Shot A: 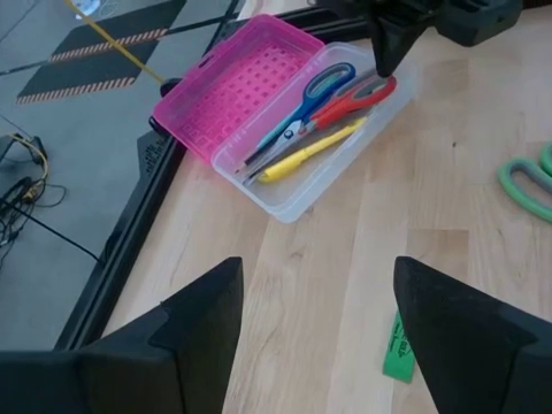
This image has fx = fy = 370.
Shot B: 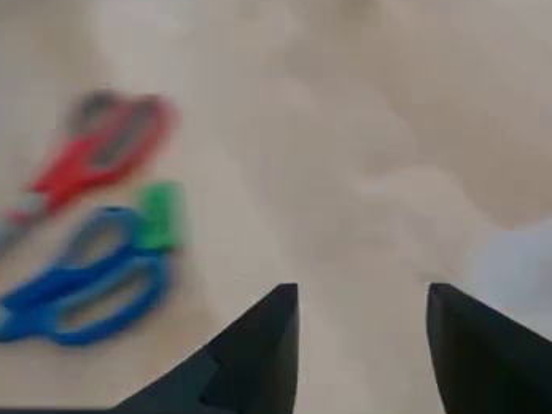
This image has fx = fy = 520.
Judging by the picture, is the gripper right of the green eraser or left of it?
right

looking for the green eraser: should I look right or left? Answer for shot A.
right

